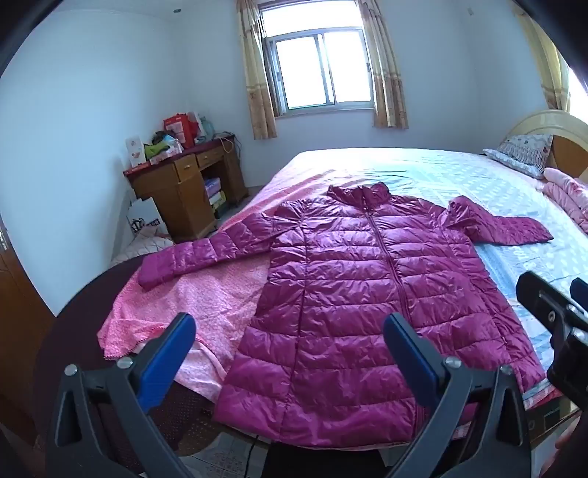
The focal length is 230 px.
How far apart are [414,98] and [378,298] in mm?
2225

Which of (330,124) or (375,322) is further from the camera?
(330,124)

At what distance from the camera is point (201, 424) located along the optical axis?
0.653 ft

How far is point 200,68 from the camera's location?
1755 mm

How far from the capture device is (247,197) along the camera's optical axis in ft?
7.916

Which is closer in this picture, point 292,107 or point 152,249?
point 152,249

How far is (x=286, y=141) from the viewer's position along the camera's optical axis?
208.3 centimetres

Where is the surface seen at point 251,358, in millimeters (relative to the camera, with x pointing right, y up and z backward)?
(-46, -138, -263)

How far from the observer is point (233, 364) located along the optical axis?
0.259 metres

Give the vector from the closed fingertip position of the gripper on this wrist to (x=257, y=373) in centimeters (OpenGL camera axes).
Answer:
(-3.6, -11.6, -11.3)

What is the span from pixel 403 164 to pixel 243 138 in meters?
1.798

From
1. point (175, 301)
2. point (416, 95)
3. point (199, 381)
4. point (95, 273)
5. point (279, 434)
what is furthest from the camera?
point (416, 95)

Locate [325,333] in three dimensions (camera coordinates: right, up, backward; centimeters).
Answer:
(5.1, -11.0, -27.9)

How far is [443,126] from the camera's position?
61.93 inches

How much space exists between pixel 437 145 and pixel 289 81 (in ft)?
5.346

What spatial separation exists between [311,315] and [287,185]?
0.601 meters

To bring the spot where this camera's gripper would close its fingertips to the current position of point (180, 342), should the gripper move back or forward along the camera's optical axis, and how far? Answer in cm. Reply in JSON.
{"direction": "back", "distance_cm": 4.0}

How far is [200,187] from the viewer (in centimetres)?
168.1

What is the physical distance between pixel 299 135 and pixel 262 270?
1.994m

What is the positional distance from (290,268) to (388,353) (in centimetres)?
21.2

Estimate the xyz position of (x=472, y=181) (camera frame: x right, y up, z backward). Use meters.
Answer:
(0.753, 0.281, -0.651)

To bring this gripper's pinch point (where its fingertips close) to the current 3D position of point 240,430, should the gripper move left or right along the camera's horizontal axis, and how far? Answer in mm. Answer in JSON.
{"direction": "left", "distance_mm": 52}

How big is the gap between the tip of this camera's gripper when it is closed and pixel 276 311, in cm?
20.1

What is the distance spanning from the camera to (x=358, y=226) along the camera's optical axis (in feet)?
1.573

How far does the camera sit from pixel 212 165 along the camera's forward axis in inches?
79.80

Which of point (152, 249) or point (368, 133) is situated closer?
point (152, 249)

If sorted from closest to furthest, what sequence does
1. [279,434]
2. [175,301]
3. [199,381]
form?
[279,434] < [199,381] < [175,301]
